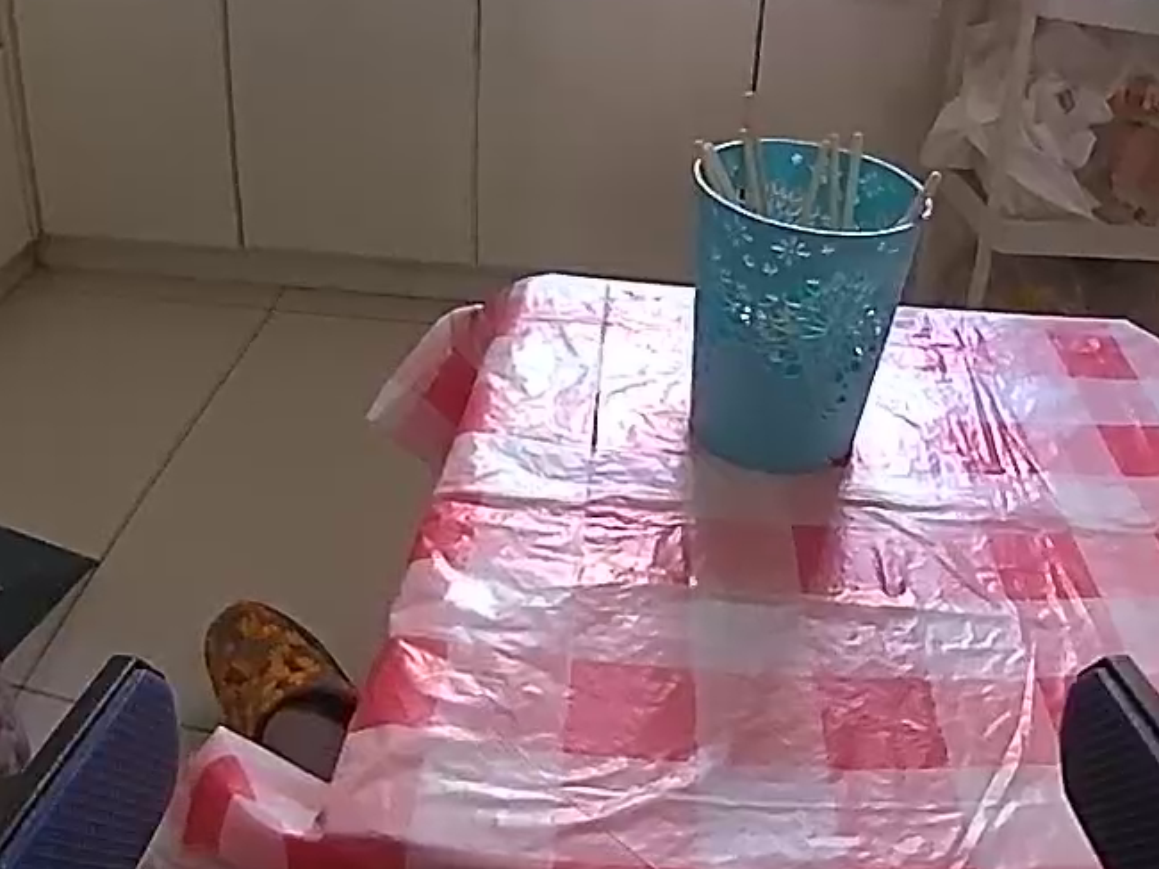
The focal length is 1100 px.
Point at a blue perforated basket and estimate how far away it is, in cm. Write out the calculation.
Position in the image: (794, 306)
Opposite edges: (696, 313), (892, 315)
Apparent size = √((892 − 696)² + (315 − 313)²) = 196 px
Actual size ≈ 10.7 cm
Depth = focal length × actual size ÷ apparent size = 1100 × 10.7 ÷ 196 = 60.1 cm
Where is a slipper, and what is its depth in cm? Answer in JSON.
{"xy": [259, 661], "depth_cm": 93.1}
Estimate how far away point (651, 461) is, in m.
0.628
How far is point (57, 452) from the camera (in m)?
1.278
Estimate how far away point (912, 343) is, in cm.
76.3
